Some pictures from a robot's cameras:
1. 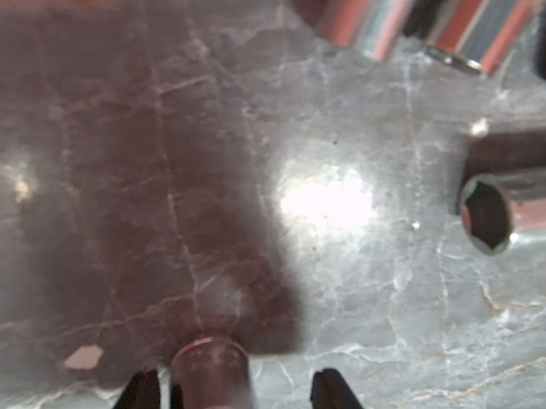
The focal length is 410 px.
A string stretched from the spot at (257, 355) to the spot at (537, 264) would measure 7.6cm.
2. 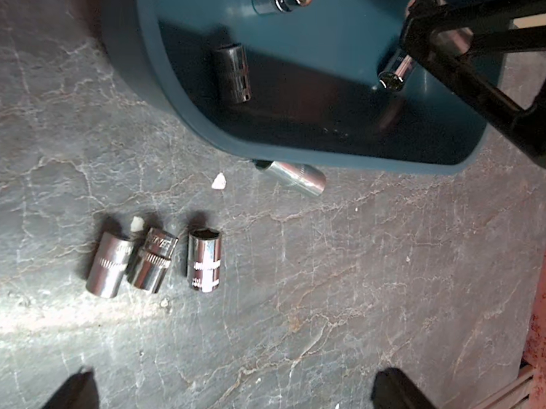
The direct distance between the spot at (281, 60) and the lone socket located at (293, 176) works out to 6.1cm.
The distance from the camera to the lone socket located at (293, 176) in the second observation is 23.2cm.
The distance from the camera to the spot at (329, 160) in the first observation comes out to 8.9cm.
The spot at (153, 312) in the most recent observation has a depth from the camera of 20.8cm.
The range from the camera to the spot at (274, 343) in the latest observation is 27.7cm.
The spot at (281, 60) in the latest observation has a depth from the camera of 22.3cm.
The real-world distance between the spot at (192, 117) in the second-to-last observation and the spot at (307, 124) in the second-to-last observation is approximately 2.3cm.
